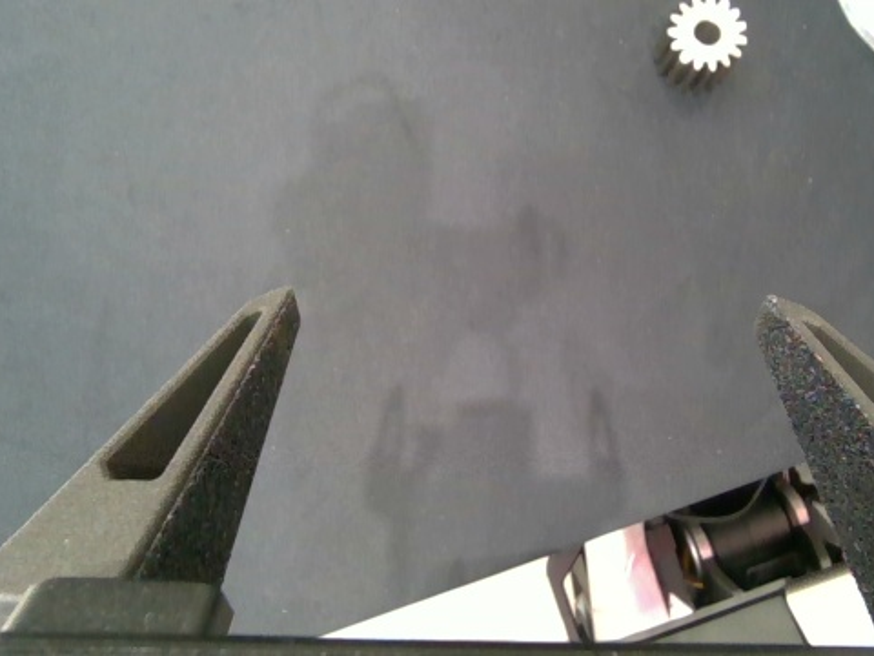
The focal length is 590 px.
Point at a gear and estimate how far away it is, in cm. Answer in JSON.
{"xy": [703, 42], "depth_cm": 32.8}
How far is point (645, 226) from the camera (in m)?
0.333
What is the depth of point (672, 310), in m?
0.329
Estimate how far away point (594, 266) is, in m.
0.330
